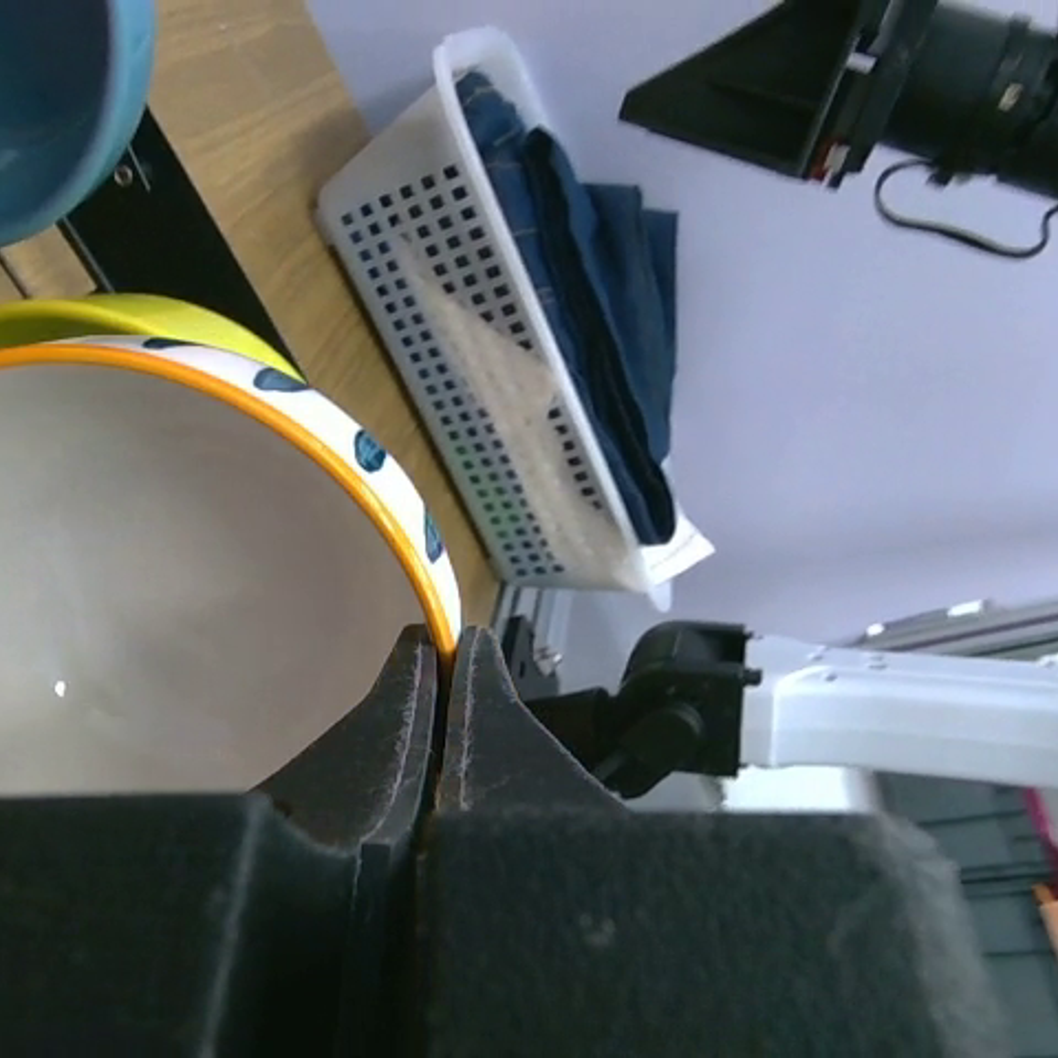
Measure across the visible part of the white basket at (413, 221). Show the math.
Actual size ≈ 29.0 cm
Edge pixels: (409, 108), (591, 586)
Apparent size = sqrt((591 - 409)^2 + (586 - 108)^2) = 511 px
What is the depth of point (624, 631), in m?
0.831
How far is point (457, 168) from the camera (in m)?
0.422
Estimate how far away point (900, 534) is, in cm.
73.7
